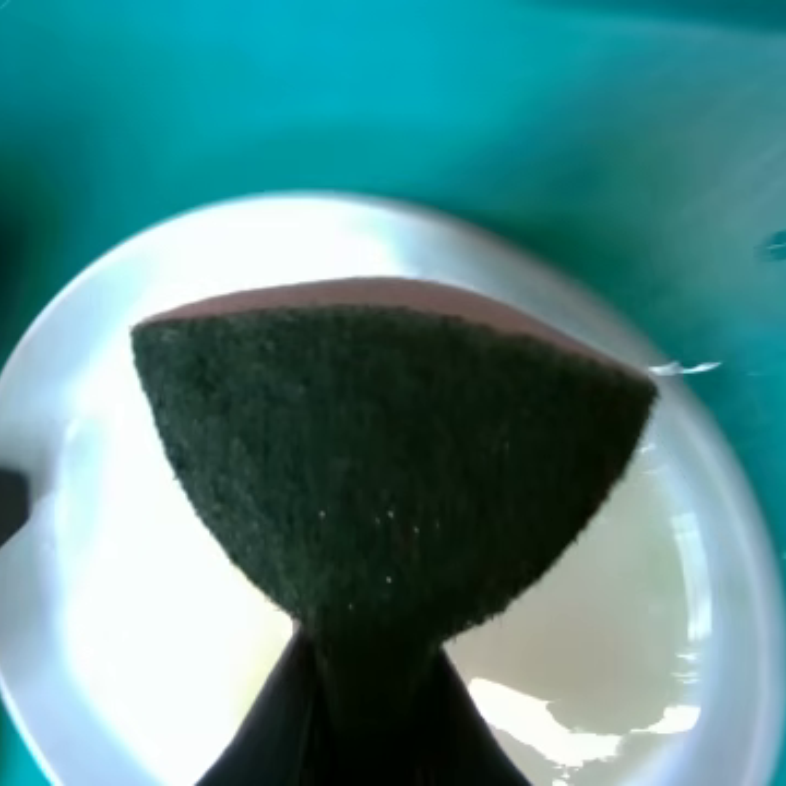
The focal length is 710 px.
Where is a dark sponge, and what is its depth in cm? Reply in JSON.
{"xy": [400, 444], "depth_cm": 7.1}
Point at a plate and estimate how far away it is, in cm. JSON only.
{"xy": [623, 673], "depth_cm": 15.9}
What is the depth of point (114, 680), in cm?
20.1
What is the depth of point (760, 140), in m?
0.133
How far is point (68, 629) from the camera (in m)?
0.202
